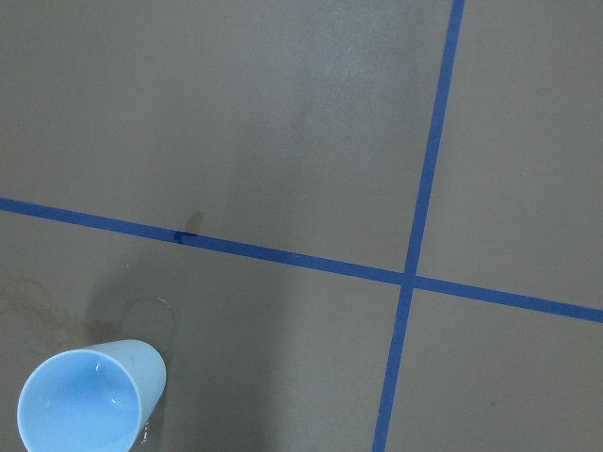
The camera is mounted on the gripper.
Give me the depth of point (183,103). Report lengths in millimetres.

360 mm.

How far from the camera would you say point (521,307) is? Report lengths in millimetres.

349 mm.

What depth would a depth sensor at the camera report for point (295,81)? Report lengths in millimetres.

361 mm.

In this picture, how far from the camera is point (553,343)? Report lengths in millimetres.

348 mm.

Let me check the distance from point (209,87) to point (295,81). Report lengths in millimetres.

71 mm.

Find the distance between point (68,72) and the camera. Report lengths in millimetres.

362 mm.

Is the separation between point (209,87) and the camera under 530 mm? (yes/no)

Yes.

